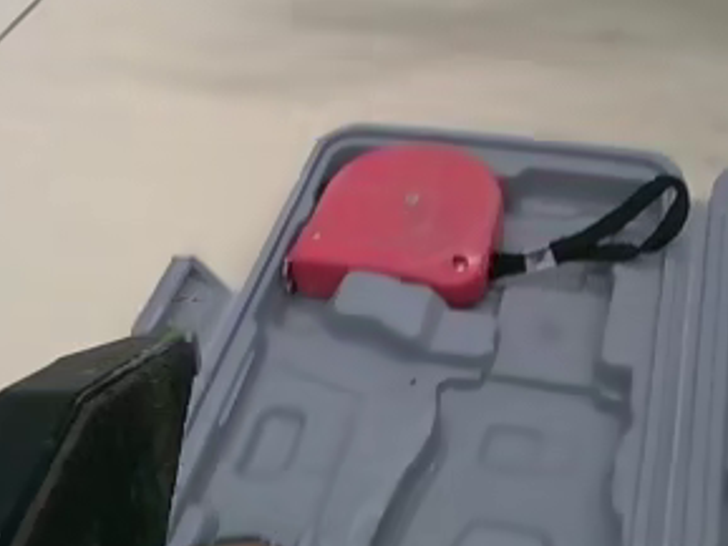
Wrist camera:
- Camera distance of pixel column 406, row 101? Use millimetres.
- 371 mm.
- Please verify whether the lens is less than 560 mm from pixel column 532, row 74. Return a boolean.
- True
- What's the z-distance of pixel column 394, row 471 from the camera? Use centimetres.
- 24.7 cm.
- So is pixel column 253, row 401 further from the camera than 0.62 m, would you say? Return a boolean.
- False
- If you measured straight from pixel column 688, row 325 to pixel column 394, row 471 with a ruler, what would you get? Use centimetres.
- 8.7 cm.
